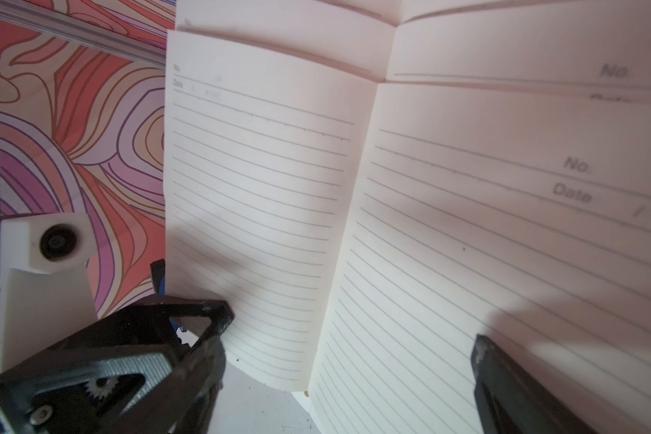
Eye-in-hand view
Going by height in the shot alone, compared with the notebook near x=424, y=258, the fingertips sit lower.
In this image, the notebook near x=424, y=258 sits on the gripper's right.
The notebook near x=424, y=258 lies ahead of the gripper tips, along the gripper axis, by 4 cm.
